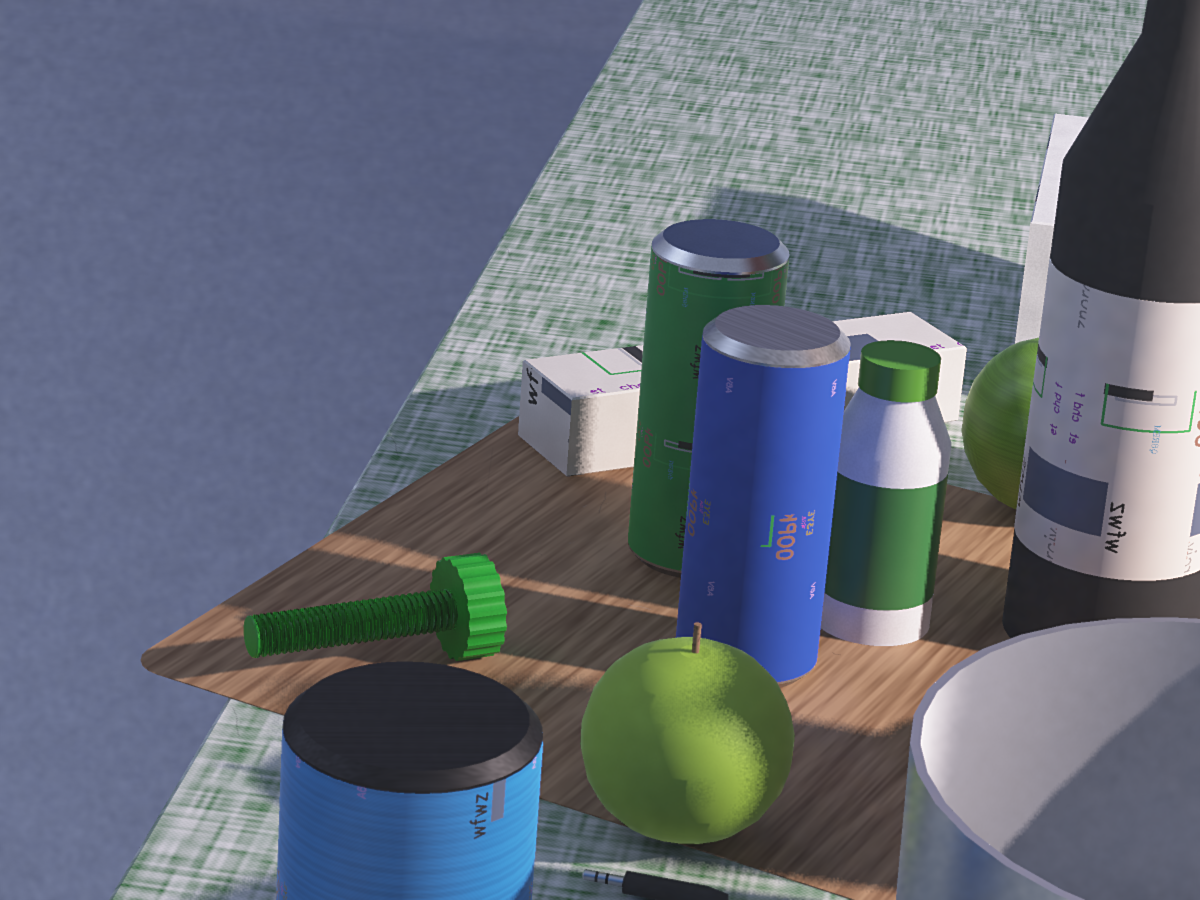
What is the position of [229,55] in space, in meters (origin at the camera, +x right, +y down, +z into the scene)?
(-0.478, -0.509, 4.180)

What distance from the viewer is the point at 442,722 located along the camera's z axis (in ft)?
3.007

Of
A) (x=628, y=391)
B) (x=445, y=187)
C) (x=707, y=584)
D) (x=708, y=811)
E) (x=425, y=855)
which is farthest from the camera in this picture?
(x=445, y=187)

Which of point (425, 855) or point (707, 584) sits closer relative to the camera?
point (425, 855)

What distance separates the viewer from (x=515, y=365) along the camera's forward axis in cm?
147.1

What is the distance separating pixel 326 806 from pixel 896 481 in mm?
368

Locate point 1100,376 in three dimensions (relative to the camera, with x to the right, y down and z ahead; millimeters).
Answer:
(182, -27, 1179)

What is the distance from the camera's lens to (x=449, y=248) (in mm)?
3559

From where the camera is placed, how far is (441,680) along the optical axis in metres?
0.940

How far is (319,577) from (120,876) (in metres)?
1.100

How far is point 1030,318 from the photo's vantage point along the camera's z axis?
57.04 inches

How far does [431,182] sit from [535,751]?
288.5 cm

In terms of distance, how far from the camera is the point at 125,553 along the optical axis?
2.786 metres

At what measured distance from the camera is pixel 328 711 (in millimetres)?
918

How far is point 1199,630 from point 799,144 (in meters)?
0.843

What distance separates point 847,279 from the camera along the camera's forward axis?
1.609m

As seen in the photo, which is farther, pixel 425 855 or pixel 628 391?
pixel 628 391
